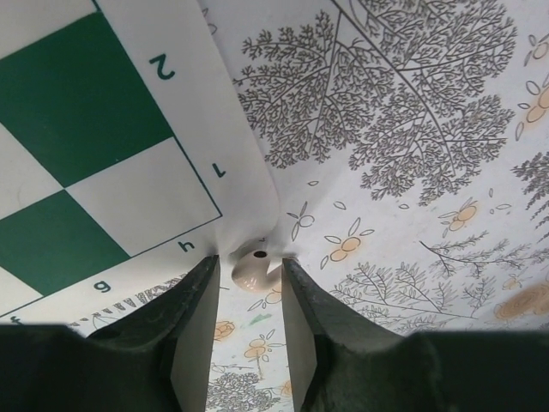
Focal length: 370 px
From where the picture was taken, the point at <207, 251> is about 15 cm away.
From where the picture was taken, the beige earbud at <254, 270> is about 16 cm away.
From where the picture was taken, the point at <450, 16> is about 11 cm away.
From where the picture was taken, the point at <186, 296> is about 9 cm away.
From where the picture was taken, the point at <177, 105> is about 10 cm away.
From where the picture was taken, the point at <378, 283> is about 20 cm away.
